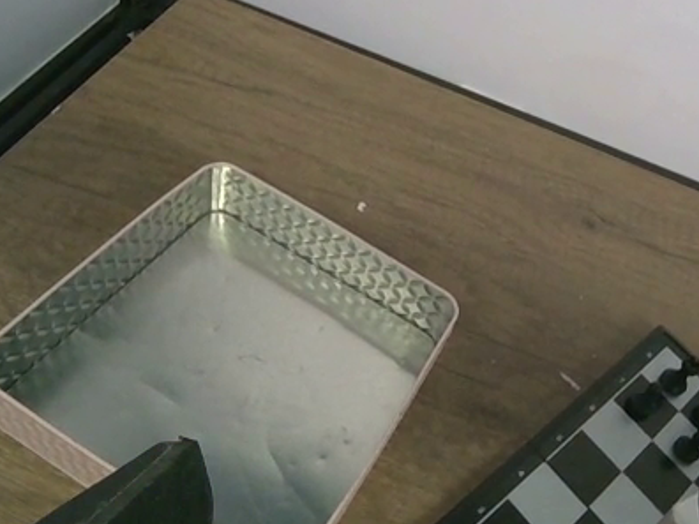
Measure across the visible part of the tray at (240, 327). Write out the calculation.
Actual span ≈ 18.0 cm
Edge pixels: (72, 271), (373, 459)
Apparent span = √((373 − 72)² + (459 − 271)²) = 355 px
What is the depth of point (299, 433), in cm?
36.3
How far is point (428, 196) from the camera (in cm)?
50.6
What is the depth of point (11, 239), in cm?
39.0
